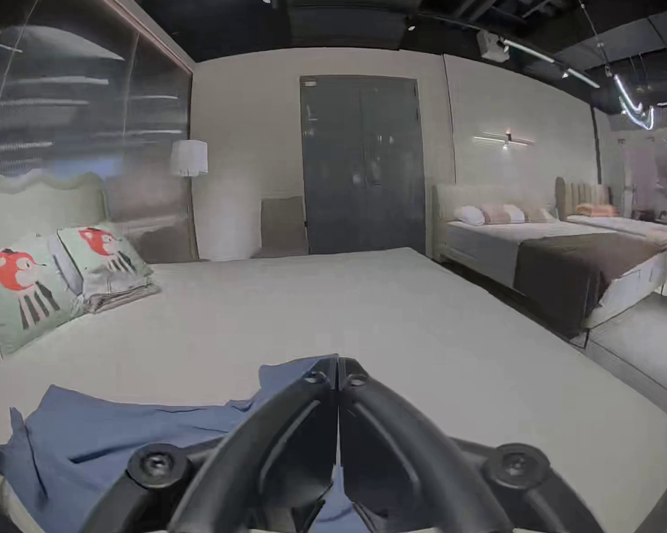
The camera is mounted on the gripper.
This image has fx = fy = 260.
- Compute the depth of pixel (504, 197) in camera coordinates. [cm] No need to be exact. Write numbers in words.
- Two hundred seventy-one centimetres
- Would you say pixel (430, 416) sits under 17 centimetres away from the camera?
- No
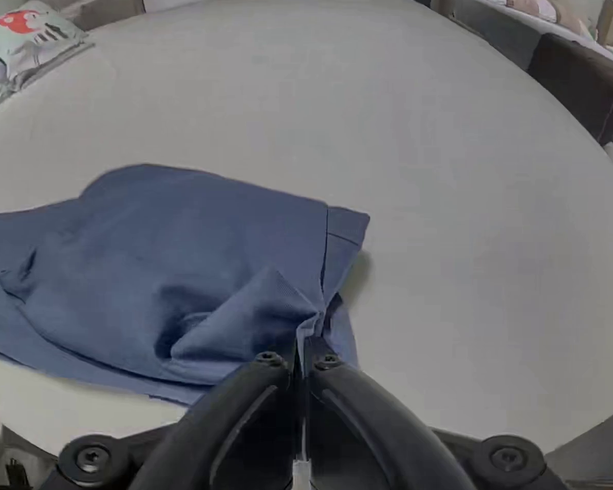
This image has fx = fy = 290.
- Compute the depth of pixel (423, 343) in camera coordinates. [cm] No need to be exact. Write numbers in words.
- Fifteen centimetres
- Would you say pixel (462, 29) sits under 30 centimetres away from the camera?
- No
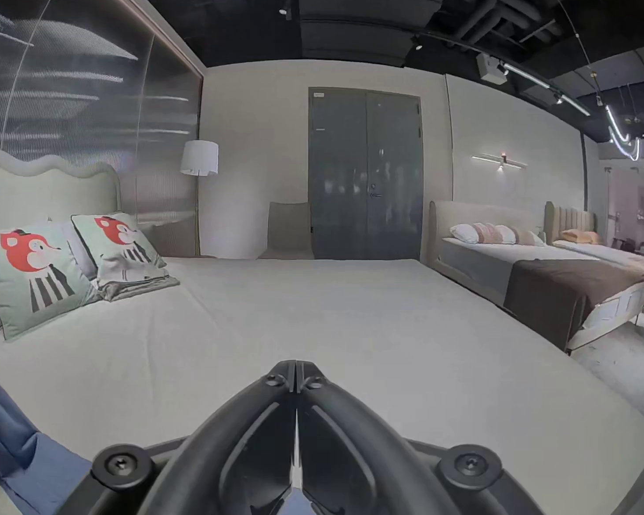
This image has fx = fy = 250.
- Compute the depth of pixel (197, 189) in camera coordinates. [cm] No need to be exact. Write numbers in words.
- Two hundred seventy-six centimetres
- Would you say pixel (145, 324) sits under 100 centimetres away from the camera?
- Yes
